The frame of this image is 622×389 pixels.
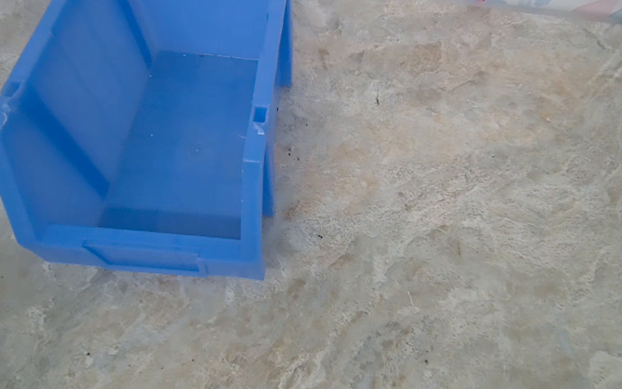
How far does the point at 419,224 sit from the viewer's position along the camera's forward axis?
332 mm

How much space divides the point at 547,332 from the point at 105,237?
0.331 metres

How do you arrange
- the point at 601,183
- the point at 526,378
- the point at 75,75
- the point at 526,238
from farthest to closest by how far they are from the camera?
1. the point at 601,183
2. the point at 526,238
3. the point at 75,75
4. the point at 526,378

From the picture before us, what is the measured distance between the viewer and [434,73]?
1.373 feet

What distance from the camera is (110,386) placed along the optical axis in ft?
0.893

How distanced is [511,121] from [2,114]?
41.0 centimetres

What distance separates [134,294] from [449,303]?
244mm

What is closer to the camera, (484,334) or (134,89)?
(484,334)

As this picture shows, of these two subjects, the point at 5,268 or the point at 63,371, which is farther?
the point at 5,268

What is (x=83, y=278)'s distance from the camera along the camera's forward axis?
1.013ft

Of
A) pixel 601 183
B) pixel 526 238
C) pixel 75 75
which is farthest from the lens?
pixel 601 183

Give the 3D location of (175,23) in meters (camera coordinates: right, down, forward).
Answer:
(-0.126, -0.150, 0.392)

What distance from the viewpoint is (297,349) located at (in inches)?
11.13

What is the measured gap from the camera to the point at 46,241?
26.5 centimetres

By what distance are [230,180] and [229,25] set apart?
14.3 cm

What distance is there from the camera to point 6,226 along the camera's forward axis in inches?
12.97

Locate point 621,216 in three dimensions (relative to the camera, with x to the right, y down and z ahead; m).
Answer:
(0.293, 0.019, 0.337)

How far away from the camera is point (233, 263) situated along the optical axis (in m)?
0.258

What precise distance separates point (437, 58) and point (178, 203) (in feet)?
1.003

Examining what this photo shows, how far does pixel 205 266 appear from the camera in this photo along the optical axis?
0.270m

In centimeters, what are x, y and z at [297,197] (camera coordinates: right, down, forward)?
(-1.0, 0.4, 34.4)

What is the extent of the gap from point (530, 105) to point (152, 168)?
38.0 cm

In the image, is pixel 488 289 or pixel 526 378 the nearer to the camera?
pixel 526 378
